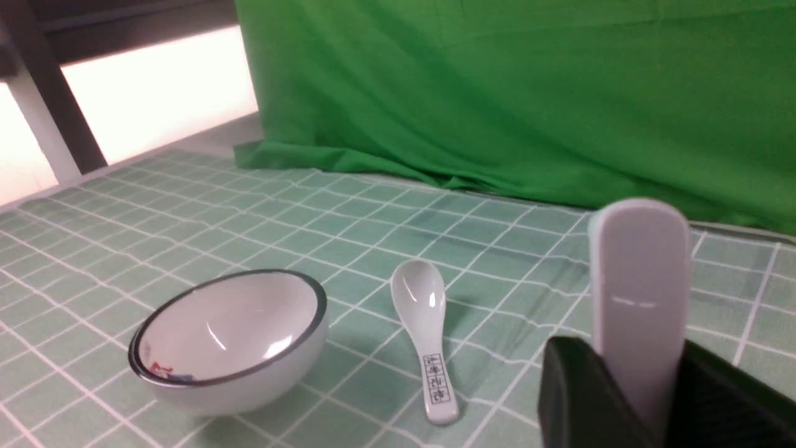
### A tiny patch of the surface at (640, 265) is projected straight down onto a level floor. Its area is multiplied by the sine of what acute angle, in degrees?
approximately 21 degrees

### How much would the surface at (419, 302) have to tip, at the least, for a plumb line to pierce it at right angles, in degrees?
approximately 24 degrees

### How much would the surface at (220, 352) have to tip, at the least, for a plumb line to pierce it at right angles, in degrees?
approximately 25 degrees

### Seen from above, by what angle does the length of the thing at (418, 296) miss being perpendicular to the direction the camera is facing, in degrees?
approximately 80 degrees

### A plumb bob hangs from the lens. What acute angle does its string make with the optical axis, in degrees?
approximately 64 degrees

